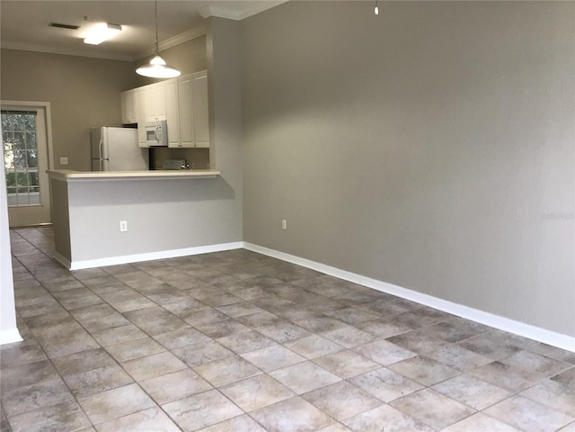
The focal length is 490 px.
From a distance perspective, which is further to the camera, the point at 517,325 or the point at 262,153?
the point at 262,153

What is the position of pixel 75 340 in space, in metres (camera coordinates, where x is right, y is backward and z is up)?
(-1.33, -3.06, -0.78)

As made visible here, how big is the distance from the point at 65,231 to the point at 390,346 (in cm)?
358

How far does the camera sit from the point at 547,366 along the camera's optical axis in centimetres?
269

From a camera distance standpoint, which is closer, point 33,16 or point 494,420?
point 494,420

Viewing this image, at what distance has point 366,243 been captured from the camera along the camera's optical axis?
4262 millimetres

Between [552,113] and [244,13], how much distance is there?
3.62 metres

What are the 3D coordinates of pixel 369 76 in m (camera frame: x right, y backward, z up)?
(0.68, -4.06, 1.16)

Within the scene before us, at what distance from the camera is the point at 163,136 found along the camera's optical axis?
6707mm

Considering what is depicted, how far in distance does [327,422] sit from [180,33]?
18.7 feet

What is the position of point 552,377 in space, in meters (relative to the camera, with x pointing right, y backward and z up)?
(1.39, -2.56, -0.85)

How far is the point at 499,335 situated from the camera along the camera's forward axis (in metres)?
3.15

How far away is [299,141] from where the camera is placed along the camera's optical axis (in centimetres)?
490

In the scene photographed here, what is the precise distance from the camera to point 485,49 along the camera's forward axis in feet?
10.4

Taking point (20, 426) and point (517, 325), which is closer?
point (20, 426)

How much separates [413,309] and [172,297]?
6.27ft

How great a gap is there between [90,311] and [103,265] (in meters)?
1.47

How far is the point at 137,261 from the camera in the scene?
5.21 metres

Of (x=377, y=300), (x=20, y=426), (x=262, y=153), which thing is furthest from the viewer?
(x=262, y=153)

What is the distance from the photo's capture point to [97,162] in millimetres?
7559

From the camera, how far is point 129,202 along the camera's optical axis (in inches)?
203

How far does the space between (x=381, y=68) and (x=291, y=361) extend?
2445 millimetres

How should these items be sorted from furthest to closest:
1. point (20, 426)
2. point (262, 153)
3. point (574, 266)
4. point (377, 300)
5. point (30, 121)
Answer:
point (30, 121) → point (262, 153) → point (377, 300) → point (574, 266) → point (20, 426)
